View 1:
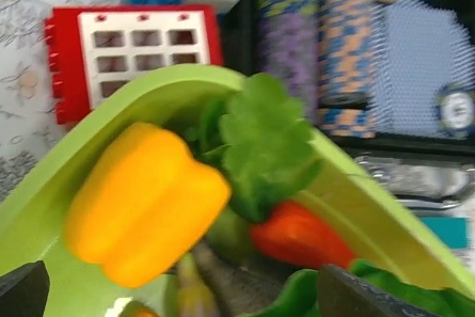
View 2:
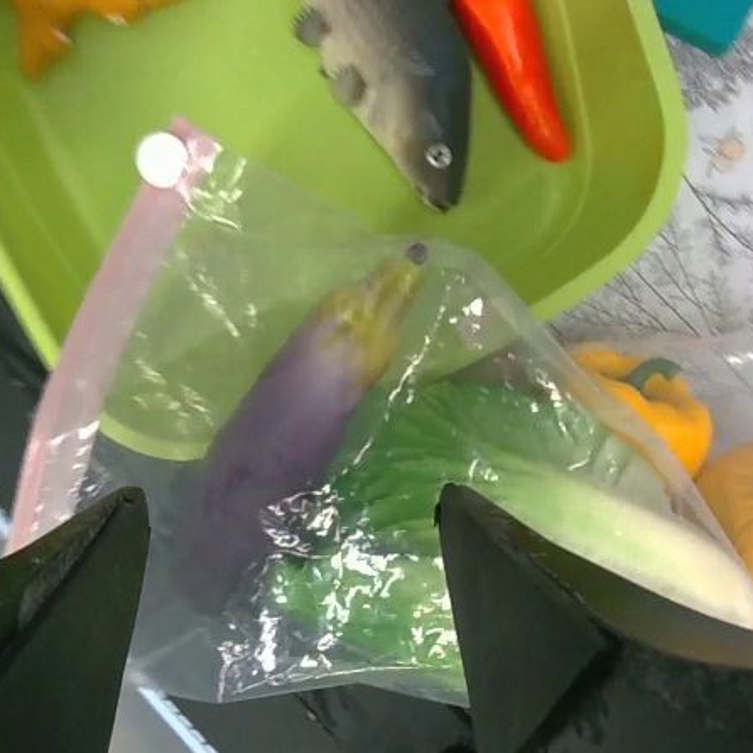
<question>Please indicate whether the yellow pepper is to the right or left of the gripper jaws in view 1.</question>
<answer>left</answer>
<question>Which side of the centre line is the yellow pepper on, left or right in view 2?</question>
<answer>right</answer>
